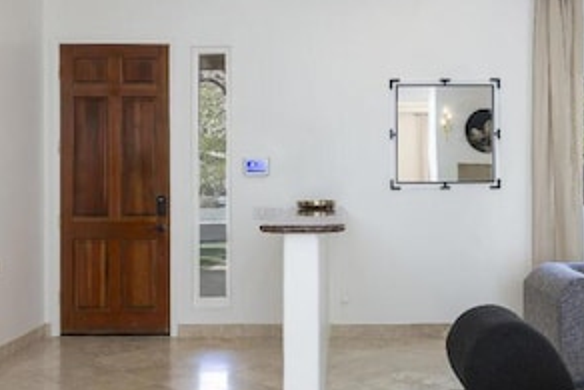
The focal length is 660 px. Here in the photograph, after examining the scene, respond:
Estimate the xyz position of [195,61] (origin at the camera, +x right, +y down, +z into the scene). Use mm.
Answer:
(-797, -1130, 5640)

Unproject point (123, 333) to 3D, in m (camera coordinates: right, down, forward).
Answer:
(-1.39, 1.15, 5.70)

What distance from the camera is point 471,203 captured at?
213 inches

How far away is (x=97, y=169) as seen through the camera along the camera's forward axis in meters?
5.70

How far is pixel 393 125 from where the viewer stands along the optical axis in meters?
5.47

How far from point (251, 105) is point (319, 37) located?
2.65 ft

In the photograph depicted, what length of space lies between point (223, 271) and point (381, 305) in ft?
4.46

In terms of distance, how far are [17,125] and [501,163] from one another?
12.6ft

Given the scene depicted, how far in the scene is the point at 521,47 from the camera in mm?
5354

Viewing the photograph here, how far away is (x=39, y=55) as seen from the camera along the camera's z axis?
5.60 m

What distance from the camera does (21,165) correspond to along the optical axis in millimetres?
5288

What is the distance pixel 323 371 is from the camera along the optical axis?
12.1ft

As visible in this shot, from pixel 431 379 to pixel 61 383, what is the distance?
2.39 metres

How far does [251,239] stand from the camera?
221 inches

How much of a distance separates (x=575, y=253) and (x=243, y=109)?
9.73 ft

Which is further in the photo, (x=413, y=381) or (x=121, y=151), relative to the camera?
(x=121, y=151)

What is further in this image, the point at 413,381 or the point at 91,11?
the point at 91,11

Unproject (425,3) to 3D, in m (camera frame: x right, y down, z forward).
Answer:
(1.12, -1.61, 5.43)

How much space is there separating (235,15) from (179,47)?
1.78ft

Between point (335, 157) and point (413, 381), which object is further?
point (335, 157)

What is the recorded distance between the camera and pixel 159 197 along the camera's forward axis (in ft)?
18.5
